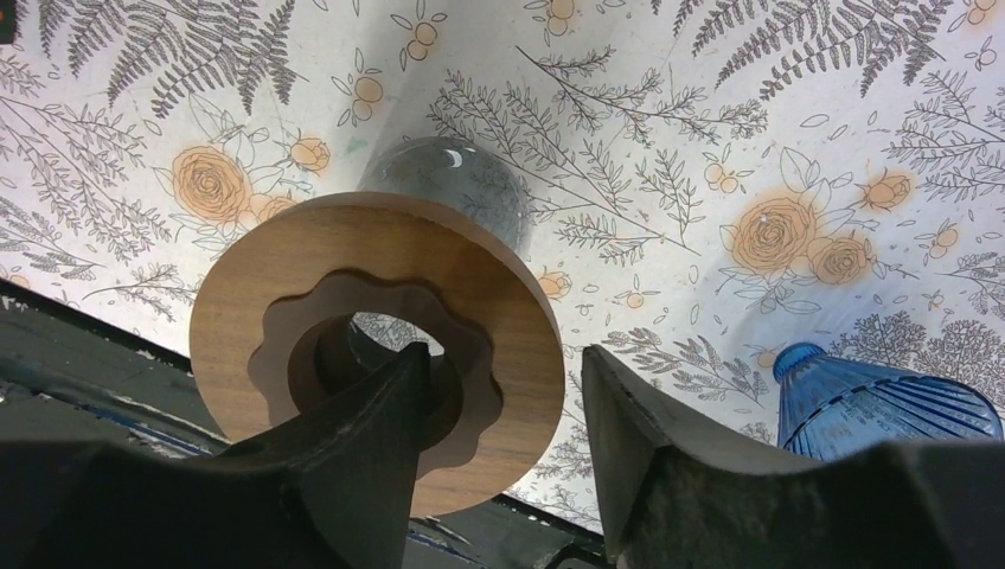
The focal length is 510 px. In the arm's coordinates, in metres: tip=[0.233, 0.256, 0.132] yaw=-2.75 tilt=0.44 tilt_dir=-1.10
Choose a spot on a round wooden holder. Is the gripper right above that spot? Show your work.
Round wooden holder: at (396, 240)
Spot straight below the gripper: (504, 353)
Gap right in the image ≈ -0.024 m
Gap up in the image ≈ 0.041 m
Image right, in the arm's axes = (cos(yaw), sin(yaw)) = (cos(-2.75), sin(-2.75)) = (-0.924, -0.382)
Image up, in the arm's axes = (-sin(yaw), cos(yaw)) = (0.382, -0.924)
Move = gap right × image right + gap up × image up = -0.024 × (-0.924, -0.382) + 0.041 × (0.382, -0.924) = (0.038, -0.029) m
Goal = tip + move = (0.233, 0.256) + (0.038, -0.029) = (0.271, 0.227) m
Distance to move = √(0.038² + (-0.029)²) = 0.048 m
Lined up (within 0.02 m)? 0.048 ≥ 0.02, so no
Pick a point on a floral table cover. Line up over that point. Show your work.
Floral table cover: at (748, 145)
Spot straight below the gripper: (504, 353)
Gap right in the image ≈ 0.111 m
Gap up in the image ≈ 0.039 m
Image right, in the arm's axes = (cos(yaw), sin(yaw)) = (cos(-2.75), sin(-2.75)) = (-0.924, -0.382)
Image up, in the arm's axes = (-sin(yaw), cos(yaw)) = (0.382, -0.924)
Move = gap right × image right + gap up × image up = 0.111 × (-0.924, -0.382) + 0.039 × (0.382, -0.924) = (-0.088, -0.078) m
Goal = tip + move = (0.233, 0.256) + (-0.088, -0.078) = (0.145, 0.178) m
Distance to move = √((-0.088)² + (-0.078)²) = 0.118 m
Already lined up (within 0.02 m)? 0.118 ≥ 0.02, so no
